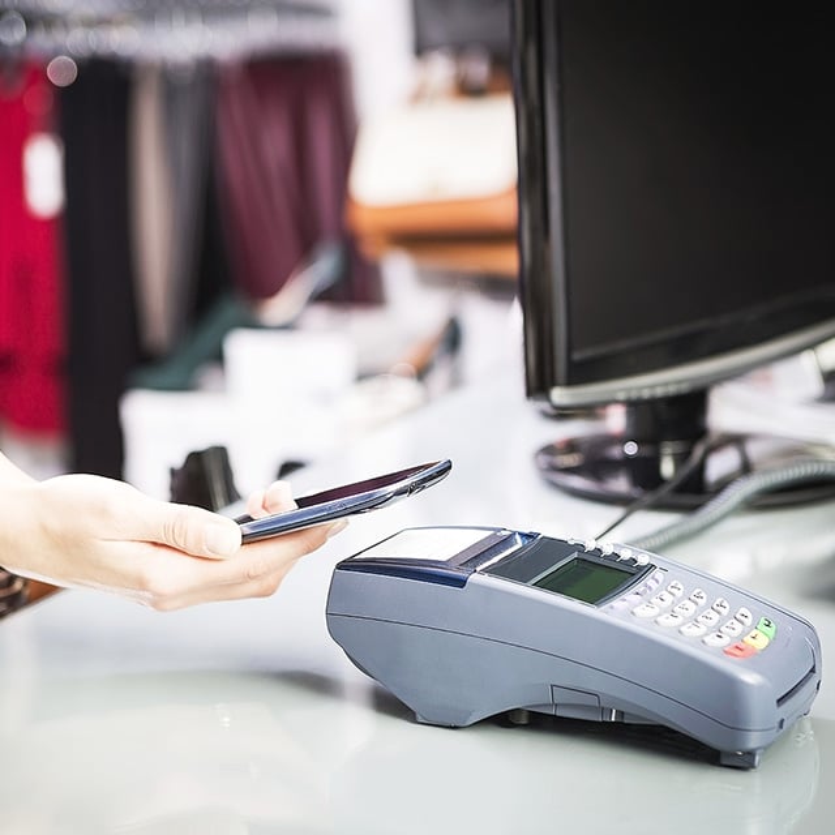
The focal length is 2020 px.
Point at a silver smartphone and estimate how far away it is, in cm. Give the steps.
Location: (346, 501)
Endpoints: (242, 532), (450, 467)
Size in the image = √((450 − 242)² + (532 − 467)²) = 218 px
True size ≈ 9.1 cm
Depth = focal length × true size / size in the image = 2020 × 9.1 / 218 = 84.3 cm
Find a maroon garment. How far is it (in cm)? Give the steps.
Location: (287, 168)
Endpoints: (279, 59), (285, 281)
Size in the image = √((285 − 279)² + (281 − 59)²) = 222 px
True size ≈ 41.5 cm
Depth = focal length × true size / size in the image = 2020 × 41.5 / 222 = 377.6 cm
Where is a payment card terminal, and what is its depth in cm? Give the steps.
Location: (573, 637)
Endpoints: (330, 594), (819, 680)
Size in the image = √((819 − 330)² + (680 − 594)²) = 497 px
True size ≈ 20.6 cm
Depth = focal length × true size / size in the image = 2020 × 20.6 / 497 = 83.7 cm
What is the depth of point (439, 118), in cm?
250.8
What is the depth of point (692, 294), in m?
1.21
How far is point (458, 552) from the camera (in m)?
0.87
